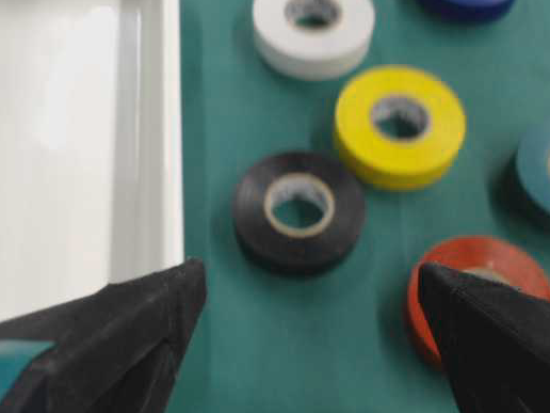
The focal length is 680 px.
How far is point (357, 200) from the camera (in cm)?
36.1
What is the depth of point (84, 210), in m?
0.37
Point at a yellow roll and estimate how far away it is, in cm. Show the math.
Pixel: (407, 96)
Edges: (335, 128), (465, 128)
Size in the image = 465 − 335 = 130 px
True size ≈ 7.4 cm
Depth = focal length × true size ÷ size in the image = 680 × 7.4 ÷ 130 = 38.7 cm
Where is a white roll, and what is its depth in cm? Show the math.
Pixel: (312, 37)
Edges: (255, 37), (371, 37)
Size in the image = 371 − 255 = 116 px
True size ≈ 7.1 cm
Depth = focal length × true size ÷ size in the image = 680 × 7.1 ÷ 116 = 41.6 cm
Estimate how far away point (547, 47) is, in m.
0.45
